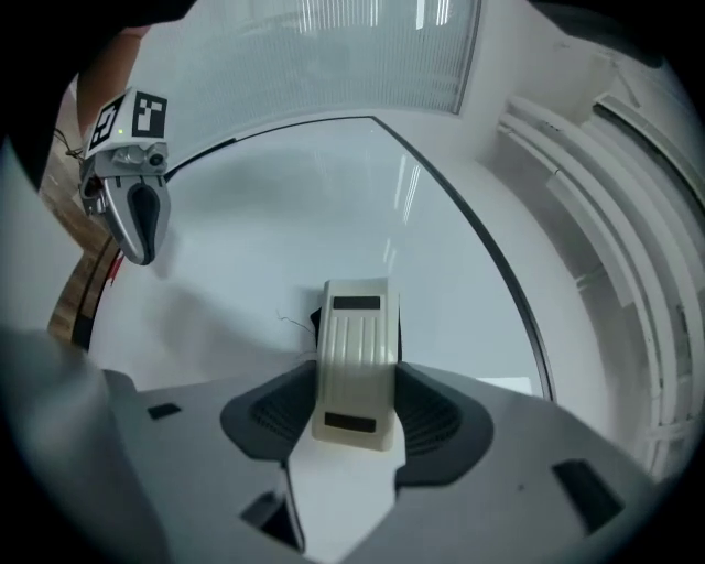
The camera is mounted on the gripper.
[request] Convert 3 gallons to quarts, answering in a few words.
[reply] 12 quarts
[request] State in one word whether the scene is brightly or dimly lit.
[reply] Brightly
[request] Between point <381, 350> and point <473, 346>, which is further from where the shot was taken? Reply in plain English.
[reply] Point <473, 346>, by depth.
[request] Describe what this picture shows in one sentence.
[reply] A fisheye view shows a gripper holding a pale, ridged rectangular object over a glossy white surface with a dark edge, while a second gripper bearing black-and-white square markers is visible at the upper left.
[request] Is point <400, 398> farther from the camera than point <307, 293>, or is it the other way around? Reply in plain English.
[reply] point <307, 293>
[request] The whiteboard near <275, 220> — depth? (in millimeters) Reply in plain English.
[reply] Its depth is about 209 millimetres.
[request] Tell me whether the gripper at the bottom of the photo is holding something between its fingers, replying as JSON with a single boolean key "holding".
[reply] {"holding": true}
